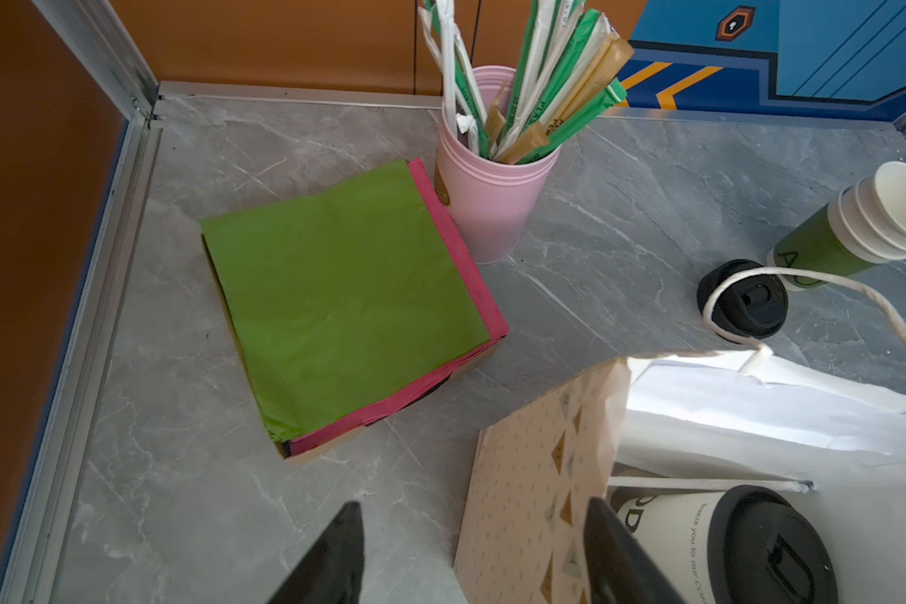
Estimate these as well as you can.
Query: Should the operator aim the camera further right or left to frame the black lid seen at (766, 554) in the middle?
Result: right
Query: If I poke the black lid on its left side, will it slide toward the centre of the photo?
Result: no
